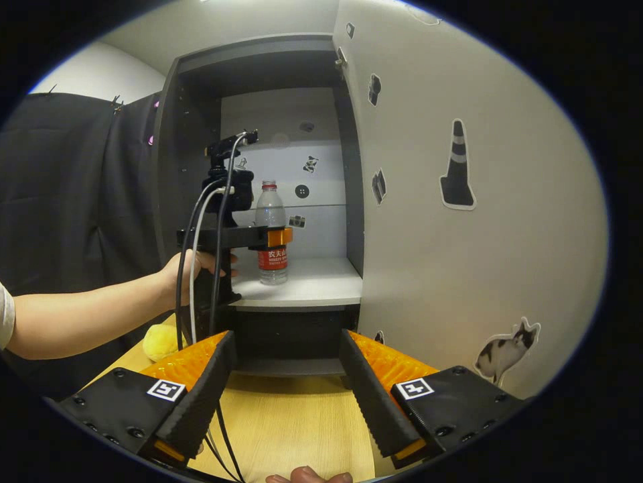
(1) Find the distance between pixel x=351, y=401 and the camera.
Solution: 37.2 centimeters.
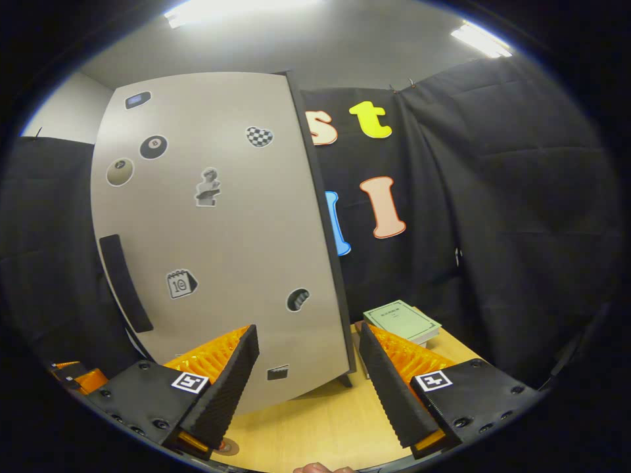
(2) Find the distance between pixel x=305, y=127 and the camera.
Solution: 34.8 centimeters.
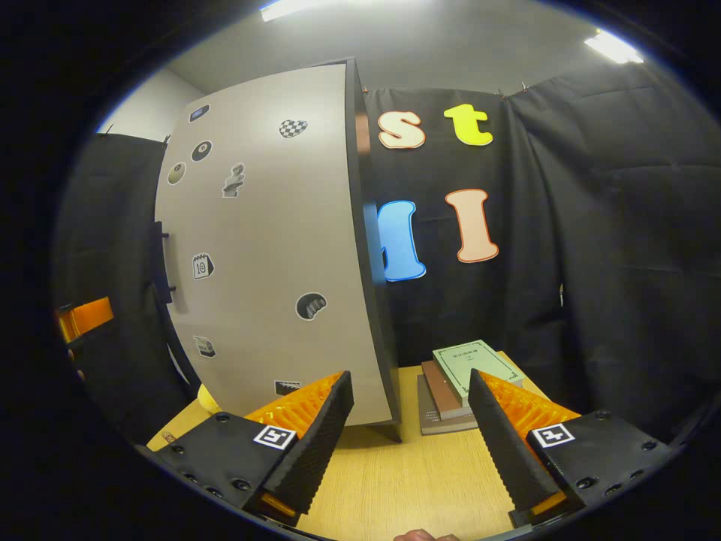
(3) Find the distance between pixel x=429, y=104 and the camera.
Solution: 76.1 centimeters.
